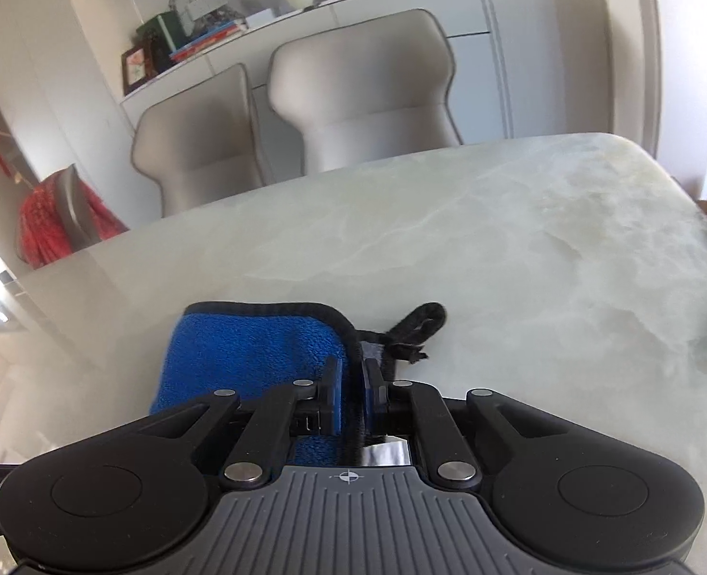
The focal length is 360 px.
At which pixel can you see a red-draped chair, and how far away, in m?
(61, 220), 0.871 m

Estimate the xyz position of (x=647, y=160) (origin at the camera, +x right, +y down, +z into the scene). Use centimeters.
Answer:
(28.0, -12.0, 24.2)

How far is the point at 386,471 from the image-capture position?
0.191 ft

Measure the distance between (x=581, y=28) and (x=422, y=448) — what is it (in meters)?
1.19

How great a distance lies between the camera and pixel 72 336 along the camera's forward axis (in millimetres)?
318

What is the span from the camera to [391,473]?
5.8 centimetres

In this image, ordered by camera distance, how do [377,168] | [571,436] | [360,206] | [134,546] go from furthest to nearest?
[377,168] > [360,206] > [571,436] > [134,546]

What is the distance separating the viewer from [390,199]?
302 mm

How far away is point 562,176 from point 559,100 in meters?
0.90

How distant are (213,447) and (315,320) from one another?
12.1 centimetres

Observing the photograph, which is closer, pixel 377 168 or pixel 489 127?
pixel 377 168

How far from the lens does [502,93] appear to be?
0.90m

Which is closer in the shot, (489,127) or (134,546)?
(134,546)

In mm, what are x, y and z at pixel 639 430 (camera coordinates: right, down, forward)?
(131, 66, 117)

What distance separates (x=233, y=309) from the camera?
0.693ft

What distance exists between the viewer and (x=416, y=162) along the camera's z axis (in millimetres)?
338

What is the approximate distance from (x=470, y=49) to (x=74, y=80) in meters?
1.42

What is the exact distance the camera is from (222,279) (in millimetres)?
295
